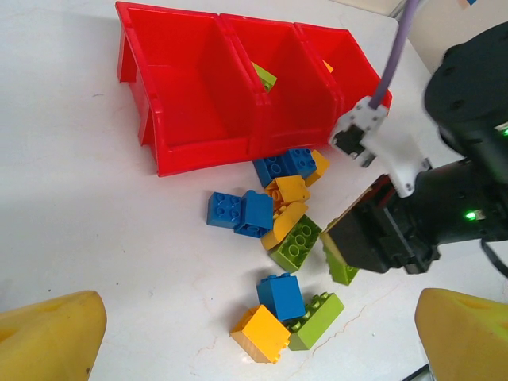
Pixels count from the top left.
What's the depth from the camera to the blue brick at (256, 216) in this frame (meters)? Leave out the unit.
0.33
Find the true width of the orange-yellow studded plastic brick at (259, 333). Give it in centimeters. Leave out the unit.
4
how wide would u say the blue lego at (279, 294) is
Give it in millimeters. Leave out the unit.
41
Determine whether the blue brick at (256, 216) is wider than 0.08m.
No.
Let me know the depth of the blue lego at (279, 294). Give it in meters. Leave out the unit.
0.30
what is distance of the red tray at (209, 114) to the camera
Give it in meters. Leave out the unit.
0.40
